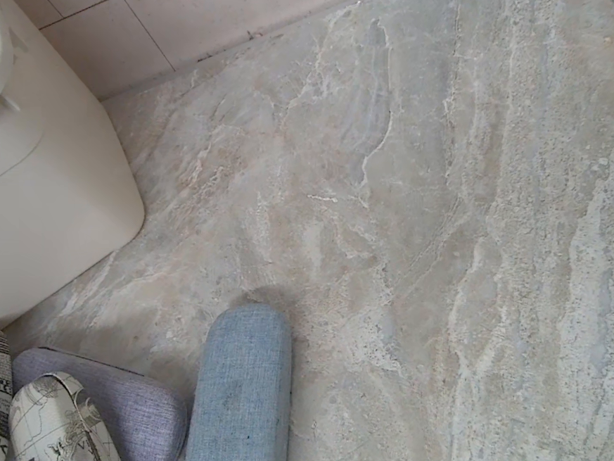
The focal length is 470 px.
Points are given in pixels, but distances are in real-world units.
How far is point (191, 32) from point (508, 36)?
0.307 meters

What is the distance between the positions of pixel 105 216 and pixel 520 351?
335 millimetres

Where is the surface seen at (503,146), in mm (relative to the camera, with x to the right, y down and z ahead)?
(155, -61, 357)

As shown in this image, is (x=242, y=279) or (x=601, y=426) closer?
(x=601, y=426)

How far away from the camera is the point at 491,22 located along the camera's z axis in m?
0.412

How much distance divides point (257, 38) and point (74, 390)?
35.0cm

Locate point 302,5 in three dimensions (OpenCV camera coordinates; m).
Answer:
(-0.001, -0.213, 0.498)

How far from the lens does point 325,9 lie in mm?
500

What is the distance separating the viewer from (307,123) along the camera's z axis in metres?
0.435

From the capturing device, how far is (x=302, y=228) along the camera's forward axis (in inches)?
15.34

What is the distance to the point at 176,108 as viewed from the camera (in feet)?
1.637

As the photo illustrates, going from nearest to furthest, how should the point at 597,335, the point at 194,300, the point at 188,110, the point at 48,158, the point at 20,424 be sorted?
the point at 597,335
the point at 20,424
the point at 48,158
the point at 194,300
the point at 188,110

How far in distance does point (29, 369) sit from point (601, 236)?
1.405 feet

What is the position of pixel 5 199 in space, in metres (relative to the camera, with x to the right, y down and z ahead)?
(-0.205, -0.019, 0.356)

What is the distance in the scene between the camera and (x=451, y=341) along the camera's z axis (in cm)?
30.9

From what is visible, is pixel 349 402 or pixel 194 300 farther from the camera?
pixel 194 300

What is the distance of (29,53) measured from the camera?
358 mm

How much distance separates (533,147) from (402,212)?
110 mm

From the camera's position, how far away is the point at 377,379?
1.036 feet

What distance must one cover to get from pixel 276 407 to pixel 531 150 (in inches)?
10.04

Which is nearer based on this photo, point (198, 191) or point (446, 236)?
point (446, 236)

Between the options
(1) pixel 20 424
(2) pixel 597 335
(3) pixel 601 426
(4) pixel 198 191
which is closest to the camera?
(3) pixel 601 426

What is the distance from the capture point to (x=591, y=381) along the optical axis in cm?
27.0
